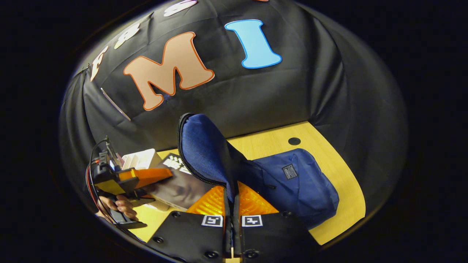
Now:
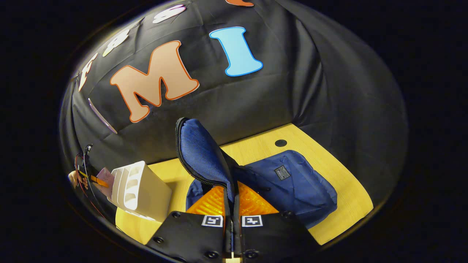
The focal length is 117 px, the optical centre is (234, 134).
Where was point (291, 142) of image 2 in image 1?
[305, 141]
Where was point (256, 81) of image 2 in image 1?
[274, 75]
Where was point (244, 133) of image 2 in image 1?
[258, 127]
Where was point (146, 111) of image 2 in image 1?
[160, 99]
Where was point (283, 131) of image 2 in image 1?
[298, 129]
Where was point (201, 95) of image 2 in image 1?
[216, 86]
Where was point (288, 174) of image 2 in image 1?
[295, 174]
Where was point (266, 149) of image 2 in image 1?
[278, 146]
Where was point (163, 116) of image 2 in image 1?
[177, 105]
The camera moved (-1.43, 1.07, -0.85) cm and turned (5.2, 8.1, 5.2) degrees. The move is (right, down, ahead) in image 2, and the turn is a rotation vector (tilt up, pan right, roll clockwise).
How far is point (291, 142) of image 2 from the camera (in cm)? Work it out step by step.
In image 1: (305, 141)
Lens distortion: too large to triangulate
Depth ~ 44.9 cm
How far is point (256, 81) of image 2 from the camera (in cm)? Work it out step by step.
In image 1: (274, 75)
Lens distortion: too large to triangulate
Depth ~ 41.0 cm
